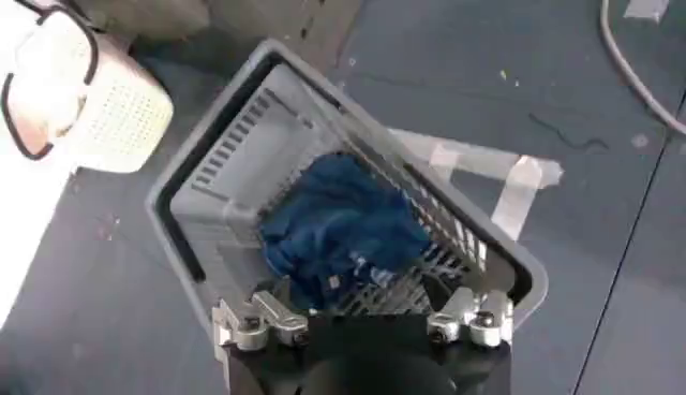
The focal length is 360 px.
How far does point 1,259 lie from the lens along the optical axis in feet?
3.04

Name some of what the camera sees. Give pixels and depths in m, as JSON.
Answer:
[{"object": "grey basket", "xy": [194, 205], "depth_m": 0.526}]

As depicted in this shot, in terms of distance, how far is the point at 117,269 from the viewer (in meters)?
0.82

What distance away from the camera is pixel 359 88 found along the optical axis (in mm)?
663

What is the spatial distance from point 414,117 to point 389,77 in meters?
0.10

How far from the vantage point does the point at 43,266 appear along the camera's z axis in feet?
3.12

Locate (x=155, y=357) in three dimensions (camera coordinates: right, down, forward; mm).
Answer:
(-387, 320, 723)

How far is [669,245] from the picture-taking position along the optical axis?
1.382 feet

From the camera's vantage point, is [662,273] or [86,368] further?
[86,368]

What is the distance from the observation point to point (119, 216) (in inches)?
33.67

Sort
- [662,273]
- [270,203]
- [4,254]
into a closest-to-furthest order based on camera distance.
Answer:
[662,273] < [270,203] < [4,254]

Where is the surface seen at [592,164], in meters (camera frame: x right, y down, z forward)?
(0.335, -0.050, 0.473)

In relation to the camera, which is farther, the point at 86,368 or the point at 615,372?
the point at 86,368

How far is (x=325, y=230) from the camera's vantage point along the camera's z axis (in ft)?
1.77

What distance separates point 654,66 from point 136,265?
3.251 ft

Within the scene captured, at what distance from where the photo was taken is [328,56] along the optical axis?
68.0 centimetres

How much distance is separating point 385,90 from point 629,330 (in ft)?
1.62

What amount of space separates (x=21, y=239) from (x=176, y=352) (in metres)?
0.61
